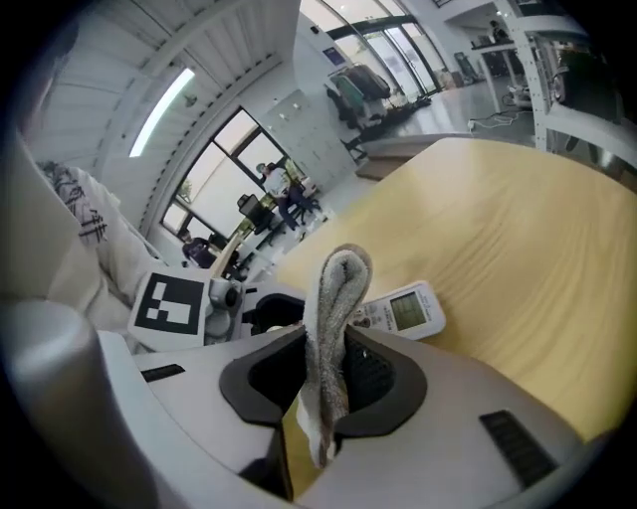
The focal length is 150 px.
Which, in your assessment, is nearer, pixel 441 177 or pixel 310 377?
pixel 310 377

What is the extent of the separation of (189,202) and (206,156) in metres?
1.13

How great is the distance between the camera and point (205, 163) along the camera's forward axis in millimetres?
2462

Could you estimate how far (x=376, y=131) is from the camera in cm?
247.3

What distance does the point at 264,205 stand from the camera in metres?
2.90

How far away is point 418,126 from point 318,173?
1826 mm

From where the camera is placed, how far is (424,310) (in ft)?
0.36

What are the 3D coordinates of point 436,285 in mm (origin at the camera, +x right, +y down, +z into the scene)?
(111, 33, 132)

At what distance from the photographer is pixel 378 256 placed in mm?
207

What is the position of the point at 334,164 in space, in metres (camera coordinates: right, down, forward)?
(0.156, -1.699, 2.629)

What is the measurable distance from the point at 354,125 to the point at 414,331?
11.580 feet

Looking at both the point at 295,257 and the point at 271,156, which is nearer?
the point at 295,257

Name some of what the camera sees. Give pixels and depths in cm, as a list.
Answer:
- remote (402,310): 12.4 cm
- cloth (332,297): 9.4 cm

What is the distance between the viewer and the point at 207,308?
0.11 meters

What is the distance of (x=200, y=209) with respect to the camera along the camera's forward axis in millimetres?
2848

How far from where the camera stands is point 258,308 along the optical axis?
15.1cm

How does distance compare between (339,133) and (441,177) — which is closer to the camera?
(441,177)

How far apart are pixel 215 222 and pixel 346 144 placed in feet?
11.20
